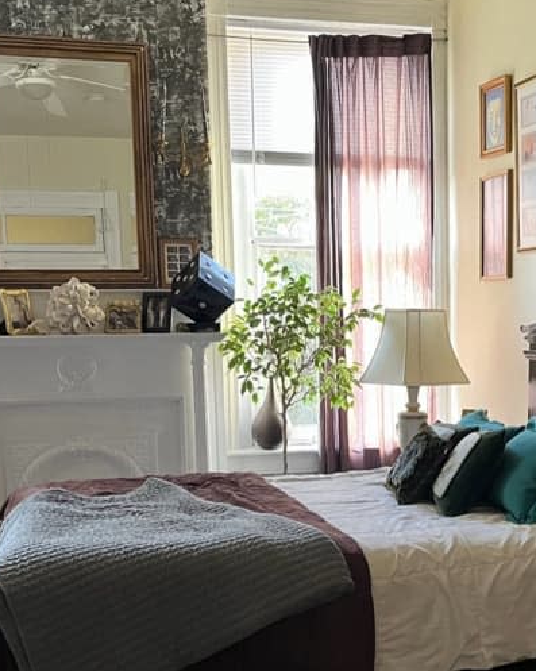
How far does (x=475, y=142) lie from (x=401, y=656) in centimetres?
309

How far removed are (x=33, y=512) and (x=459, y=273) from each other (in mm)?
2859

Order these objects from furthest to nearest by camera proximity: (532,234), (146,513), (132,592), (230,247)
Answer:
(230,247), (532,234), (146,513), (132,592)

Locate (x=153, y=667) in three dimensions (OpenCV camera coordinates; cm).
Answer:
(-27, 77, 232)

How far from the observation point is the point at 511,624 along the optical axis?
2536 millimetres

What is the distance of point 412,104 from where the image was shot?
5.25 meters

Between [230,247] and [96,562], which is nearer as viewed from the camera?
[96,562]

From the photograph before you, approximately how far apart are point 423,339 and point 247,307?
3.18 ft

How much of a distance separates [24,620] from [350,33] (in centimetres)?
376

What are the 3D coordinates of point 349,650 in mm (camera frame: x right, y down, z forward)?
(198, 776, 2443)

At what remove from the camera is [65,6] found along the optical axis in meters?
4.82

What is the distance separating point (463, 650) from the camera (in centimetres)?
251

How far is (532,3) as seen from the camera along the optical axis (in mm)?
4346

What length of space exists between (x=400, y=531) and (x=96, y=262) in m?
2.48

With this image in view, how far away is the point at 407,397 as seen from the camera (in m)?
5.07

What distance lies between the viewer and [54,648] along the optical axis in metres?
2.31

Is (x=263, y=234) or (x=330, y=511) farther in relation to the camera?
(x=263, y=234)

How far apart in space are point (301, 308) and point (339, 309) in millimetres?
212

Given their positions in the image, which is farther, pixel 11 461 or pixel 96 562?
pixel 11 461

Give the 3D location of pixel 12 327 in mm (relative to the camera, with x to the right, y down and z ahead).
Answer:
(-1125, -27, 4645)

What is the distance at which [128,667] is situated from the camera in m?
2.31

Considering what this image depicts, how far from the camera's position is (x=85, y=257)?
4.82m

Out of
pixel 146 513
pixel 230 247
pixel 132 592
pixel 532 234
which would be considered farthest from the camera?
pixel 230 247
